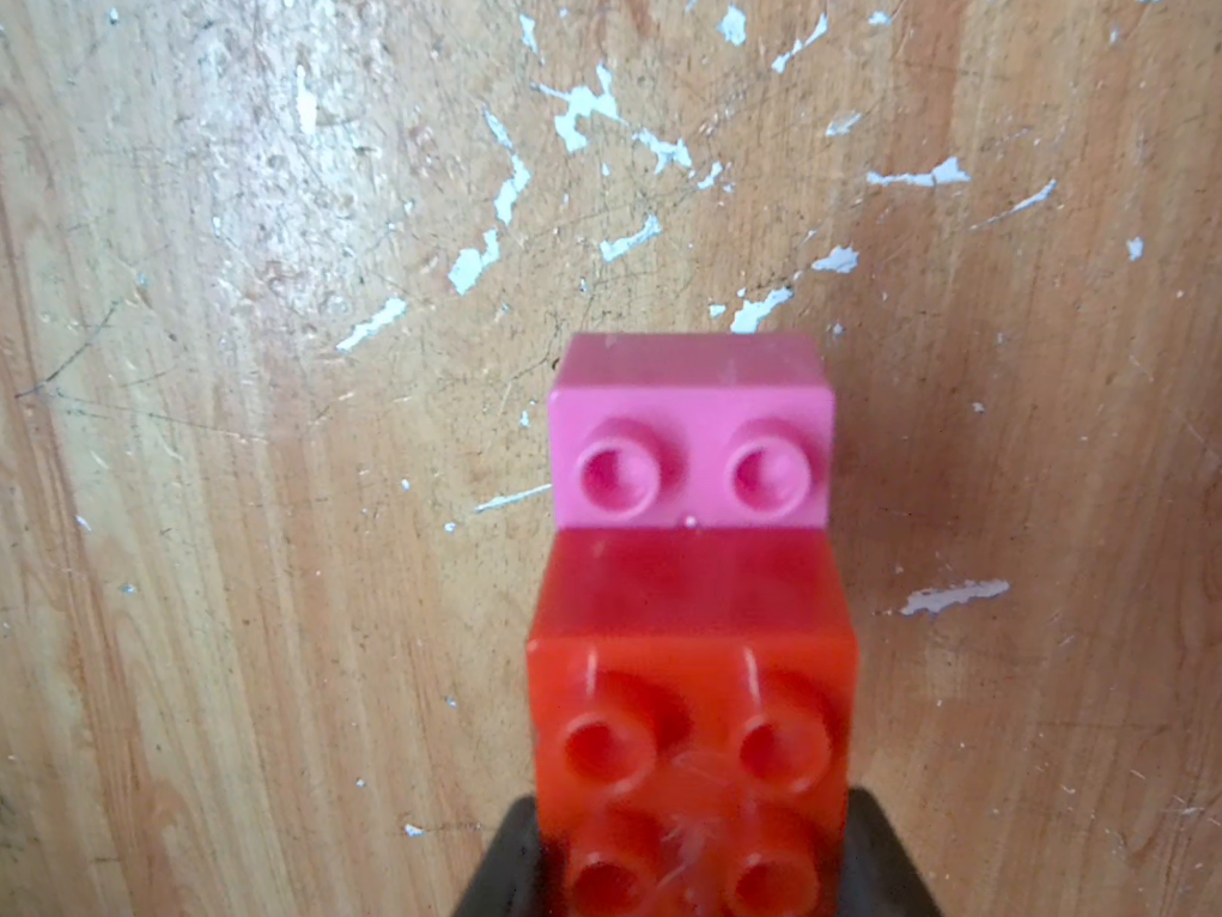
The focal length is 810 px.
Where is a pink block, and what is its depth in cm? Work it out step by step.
Location: (688, 423)
Edge pixels: (549, 430), (833, 430)
Apparent size = 833 - 549 = 284 px
Real size: about 3.3 cm
Distance from the camera = focal length * real size / apparent size = 810 * 3.3 / 284 = 9.4 cm
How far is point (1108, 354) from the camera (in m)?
0.176
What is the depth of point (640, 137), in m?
0.163
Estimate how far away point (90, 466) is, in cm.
19.3
